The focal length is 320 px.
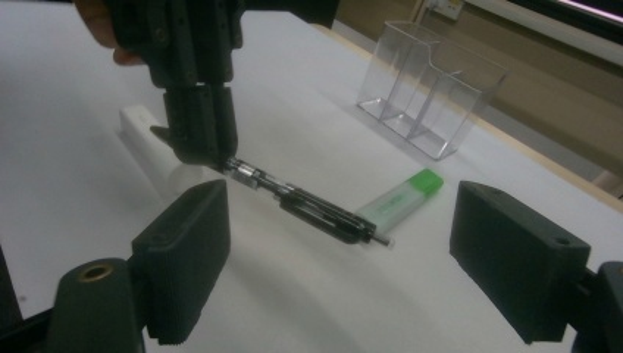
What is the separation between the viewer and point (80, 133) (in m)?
0.250

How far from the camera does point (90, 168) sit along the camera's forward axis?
227 mm

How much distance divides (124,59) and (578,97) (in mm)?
1764

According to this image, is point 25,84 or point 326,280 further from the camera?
point 25,84

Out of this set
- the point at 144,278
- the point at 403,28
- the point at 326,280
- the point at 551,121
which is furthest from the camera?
the point at 551,121

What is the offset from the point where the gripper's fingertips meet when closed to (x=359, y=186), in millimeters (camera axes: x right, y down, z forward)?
(34, 2, 175)

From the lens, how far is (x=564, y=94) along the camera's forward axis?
1.396 meters

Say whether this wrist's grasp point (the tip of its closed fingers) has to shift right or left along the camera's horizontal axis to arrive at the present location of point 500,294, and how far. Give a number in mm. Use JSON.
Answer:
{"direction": "right", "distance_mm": 39}

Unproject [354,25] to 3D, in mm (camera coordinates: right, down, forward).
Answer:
(263, -906, 1913)

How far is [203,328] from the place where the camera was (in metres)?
0.166

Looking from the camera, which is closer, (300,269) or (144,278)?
(144,278)

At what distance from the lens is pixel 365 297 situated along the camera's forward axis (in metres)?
0.203

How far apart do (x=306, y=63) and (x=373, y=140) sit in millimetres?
186

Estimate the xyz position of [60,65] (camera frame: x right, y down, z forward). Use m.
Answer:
(-0.246, -0.109, 0.312)

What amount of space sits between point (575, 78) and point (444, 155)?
1415 millimetres

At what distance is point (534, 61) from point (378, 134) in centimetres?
144.8

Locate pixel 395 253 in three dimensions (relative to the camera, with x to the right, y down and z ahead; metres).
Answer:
(0.063, 0.057, 0.238)

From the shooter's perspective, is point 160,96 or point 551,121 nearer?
point 160,96

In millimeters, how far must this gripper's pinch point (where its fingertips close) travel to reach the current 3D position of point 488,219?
48

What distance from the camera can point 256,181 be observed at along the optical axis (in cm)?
17.3

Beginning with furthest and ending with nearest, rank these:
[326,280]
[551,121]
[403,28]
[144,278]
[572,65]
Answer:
[551,121]
[572,65]
[403,28]
[326,280]
[144,278]

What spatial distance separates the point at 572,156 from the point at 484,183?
1.558 m

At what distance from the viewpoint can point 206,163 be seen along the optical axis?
0.171 metres

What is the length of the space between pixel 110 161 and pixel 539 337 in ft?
0.868

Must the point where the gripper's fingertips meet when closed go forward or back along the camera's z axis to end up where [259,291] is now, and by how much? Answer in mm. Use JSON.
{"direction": "forward", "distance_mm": 77}

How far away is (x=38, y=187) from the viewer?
205 mm

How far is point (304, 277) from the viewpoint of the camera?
20.4 centimetres
